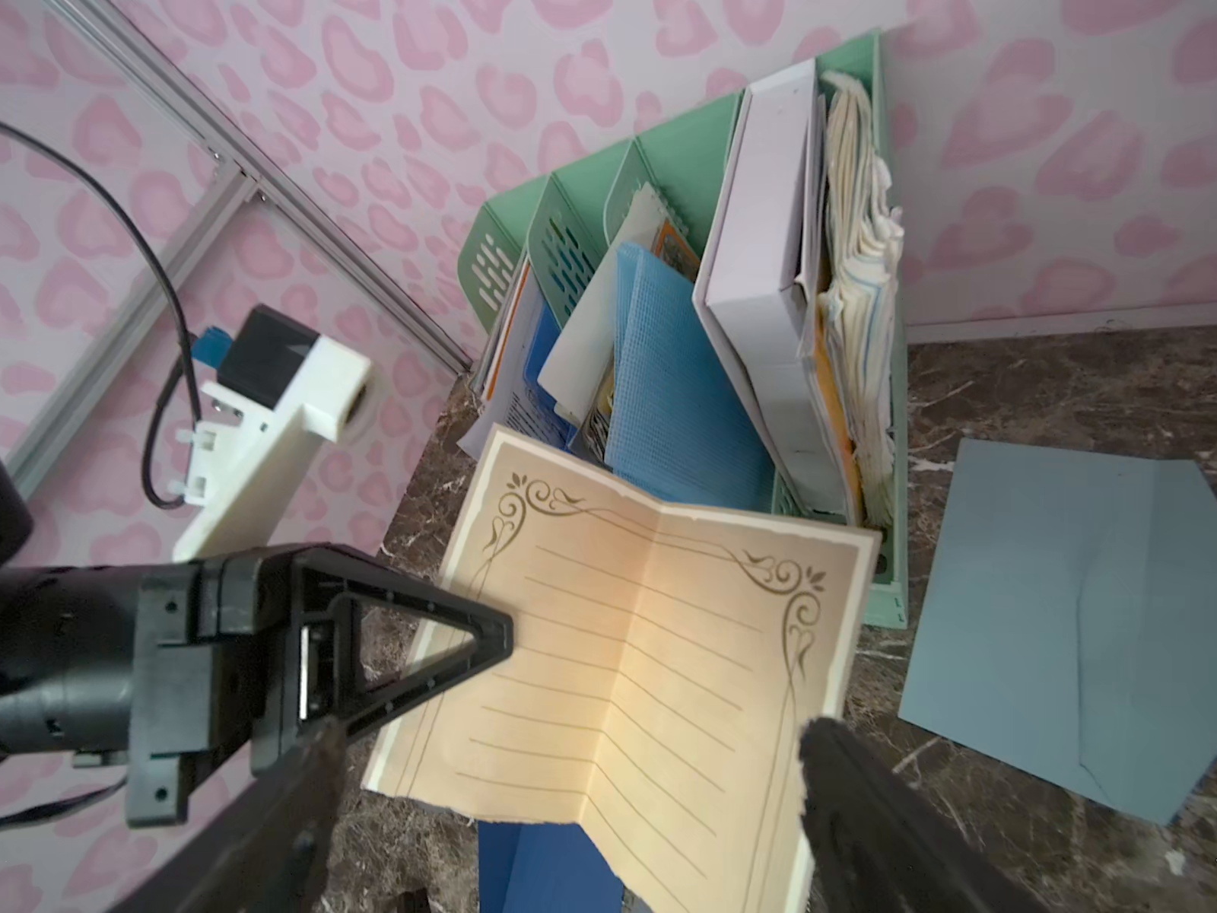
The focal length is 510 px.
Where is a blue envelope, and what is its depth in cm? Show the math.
Pixel: (1106, 638)
Edges: (1073, 790), (1148, 460)
Size in the image = √((1148 − 1073)² + (790 − 460)²) = 338 px
Actual size ≈ 21.8 cm
Depth = focal length × actual size ÷ size in the image = 510 × 21.8 ÷ 338 = 32.9 cm
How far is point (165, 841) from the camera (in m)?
0.633
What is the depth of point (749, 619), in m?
0.175
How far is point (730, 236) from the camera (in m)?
0.291
